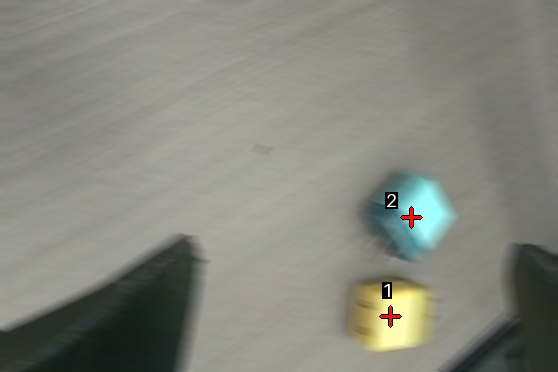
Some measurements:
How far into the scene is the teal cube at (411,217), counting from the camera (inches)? 16.0 inches
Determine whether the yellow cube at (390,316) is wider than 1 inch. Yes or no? yes
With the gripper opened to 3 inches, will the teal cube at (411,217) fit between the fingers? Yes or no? yes
